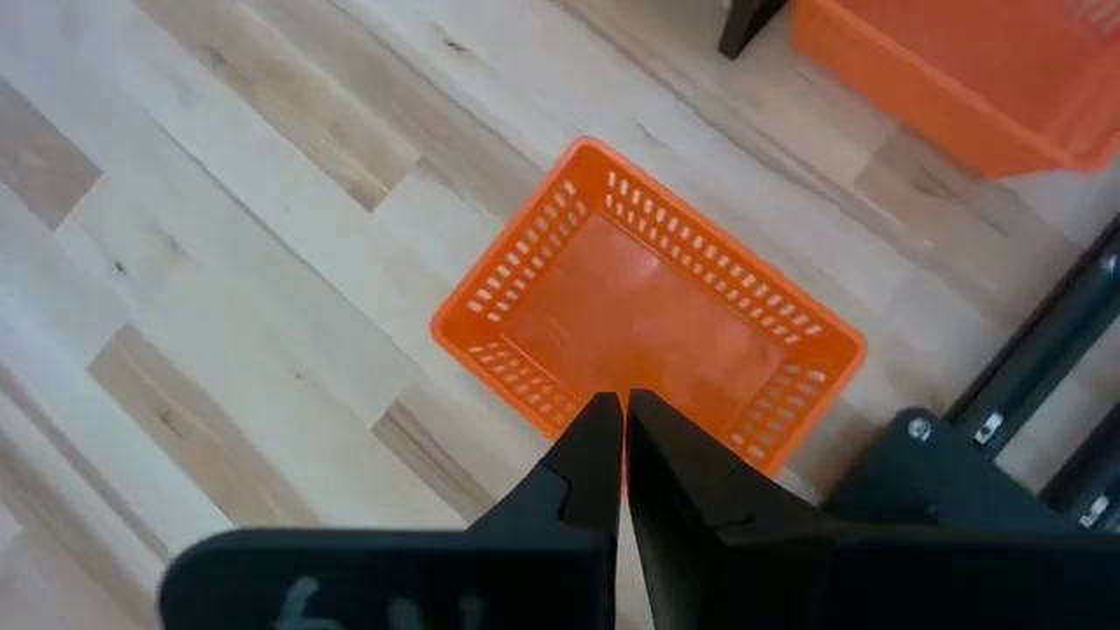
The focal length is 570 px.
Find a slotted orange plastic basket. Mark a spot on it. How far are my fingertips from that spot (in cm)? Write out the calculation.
Where the fingertips would meet: pixel (625, 415), depth: about 10.9 cm
Slotted orange plastic basket: pixel (613, 300), depth: about 29.9 cm
Forward = object depth - fingertip depth = 29.9 - 10.9 = 19.0 cm
Right of the fingertips: about 1.2 cm
Down from the fingertips: about -2.8 cm
Distance = sqrt(forward^2 + right^2 + down^2) = sqrt(19.0^2 + 1.2^2 + (-2.8)^2) = 19.2 cm
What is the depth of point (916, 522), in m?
0.249
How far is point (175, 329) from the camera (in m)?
0.325
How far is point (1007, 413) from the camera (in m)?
0.256
